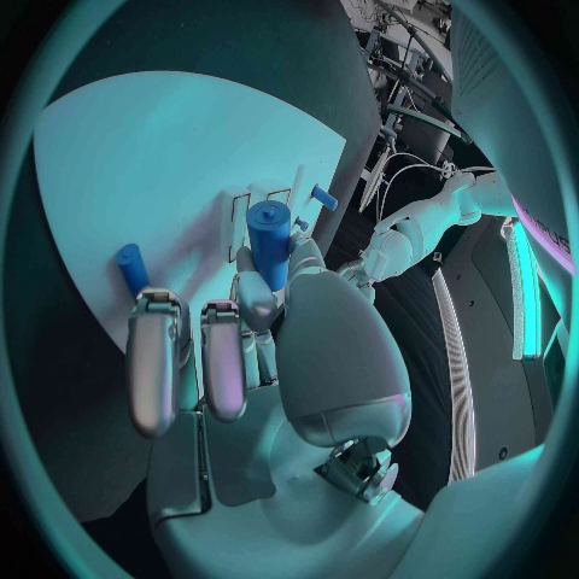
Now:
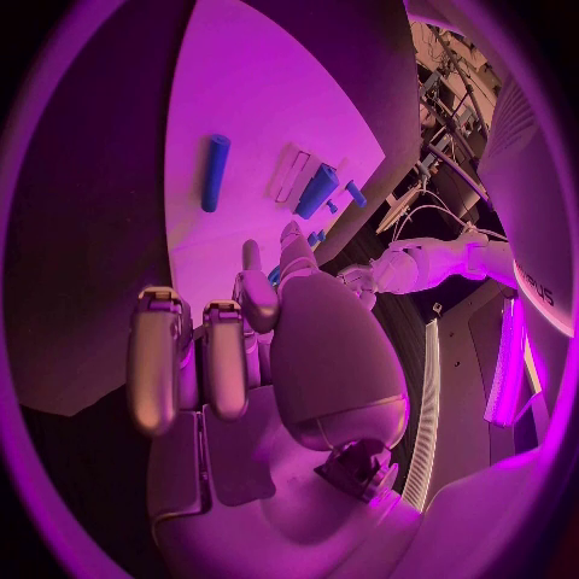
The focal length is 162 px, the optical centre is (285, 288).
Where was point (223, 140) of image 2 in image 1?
[130, 253]
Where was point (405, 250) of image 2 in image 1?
[394, 227]
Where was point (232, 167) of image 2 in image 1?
[161, 261]
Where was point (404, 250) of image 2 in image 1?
[392, 227]
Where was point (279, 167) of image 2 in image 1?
[219, 224]
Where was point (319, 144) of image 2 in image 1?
[260, 171]
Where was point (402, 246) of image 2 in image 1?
[389, 224]
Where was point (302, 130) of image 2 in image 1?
[230, 170]
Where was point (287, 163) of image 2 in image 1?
[226, 217]
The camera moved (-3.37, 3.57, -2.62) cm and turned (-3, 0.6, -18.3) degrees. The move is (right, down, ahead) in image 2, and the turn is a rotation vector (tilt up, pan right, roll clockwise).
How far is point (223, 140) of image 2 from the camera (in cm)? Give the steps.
Same point in image 1: (130, 253)
Lens distortion: too large to triangulate
Depth ≈ 8.8 cm
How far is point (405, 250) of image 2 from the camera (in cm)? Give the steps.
Same point in image 1: (394, 227)
Lens distortion: too large to triangulate
Depth ≈ 36.1 cm
